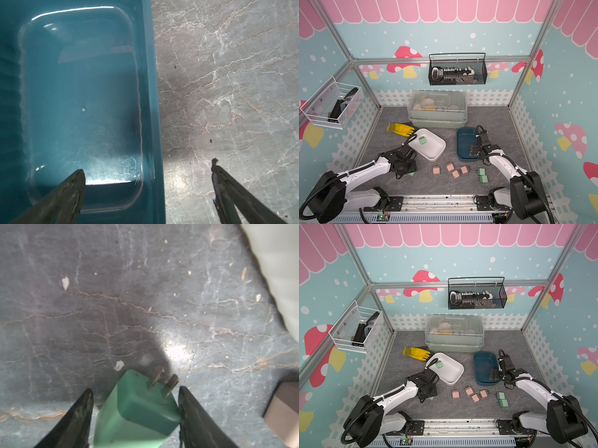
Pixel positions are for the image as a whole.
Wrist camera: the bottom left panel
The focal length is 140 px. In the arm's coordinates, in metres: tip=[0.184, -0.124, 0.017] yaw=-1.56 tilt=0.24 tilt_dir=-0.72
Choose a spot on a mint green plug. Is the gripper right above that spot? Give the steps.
Mint green plug: at (137, 413)
Spot straight below the gripper: (132, 401)
Offset right in the image ≈ -0.001 m
Offset up in the image ≈ 0.011 m (as if seen from straight overhead; perspective puts the point's pixel below the landing spot)
Image right, in the arm's axes = (cos(yaw), sin(yaw)) = (cos(-1.56), sin(-1.56)) = (0.011, -1.000)
Image up, in the arm's axes = (-sin(yaw), cos(yaw)) = (1.000, 0.011)
Move = offset right × image right + offset up × image up = -0.001 × (0.011, -1.000) + 0.011 × (1.000, 0.011) = (0.011, 0.001) m
New position = tip + move = (0.184, -0.124) + (0.011, 0.001) = (0.195, -0.123) m
Distance to move = √(0.011² + 0.001²) = 0.011 m
Lined up (within 0.02 m)? 0.011 < 0.02, so yes
